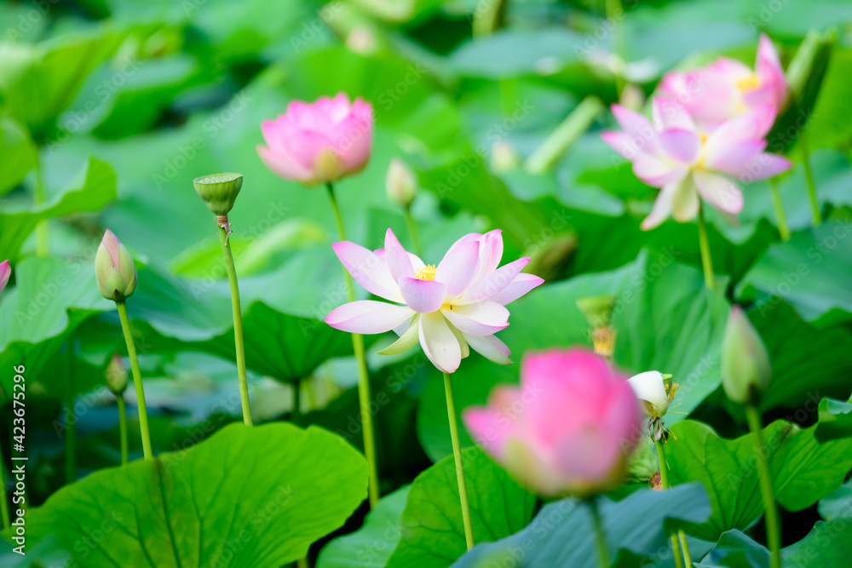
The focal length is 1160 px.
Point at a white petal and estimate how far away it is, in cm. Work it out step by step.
Pixel: (367, 317)
Endpoints: (325, 318), (413, 314)
Size in the image = sqrt((413 - 325)^2 + (318 - 314)^2) = 88 px
Actual size ≈ 8.2 cm
Depth = focal length * actual size / size in the image = 1160 * 8.2 / 88 = 108.1 cm
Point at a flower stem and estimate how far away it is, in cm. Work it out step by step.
Pixel: (361, 370)
Endpoints: (328, 183), (377, 500)
Size in the image = sqrt((377 - 328)^2 + (500 - 183)^2) = 321 px
Actual size ≈ 39.8 cm
Depth = focal length * actual size / size in the image = 1160 * 39.8 / 321 = 143.8 cm
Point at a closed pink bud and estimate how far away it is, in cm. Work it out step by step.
Pixel: (561, 424)
Endpoints: (468, 426), (640, 422)
Size in the image = sqrt((640 - 468)^2 + (426 - 422)^2) = 172 px
Actual size ≈ 12.3 cm
Depth = focal length * actual size / size in the image = 1160 * 12.3 / 172 = 83.0 cm
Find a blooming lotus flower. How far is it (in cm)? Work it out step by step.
Pixel: (434, 297)
Endpoints: (334, 309), (542, 282)
Size in the image = sqrt((542 - 334)^2 + (309 - 282)^2) = 210 px
Actual size ≈ 19.5 cm
Depth = focal length * actual size / size in the image = 1160 * 19.5 / 210 = 107.7 cm
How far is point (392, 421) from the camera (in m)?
1.66
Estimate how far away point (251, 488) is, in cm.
115.9
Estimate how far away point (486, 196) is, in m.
1.92
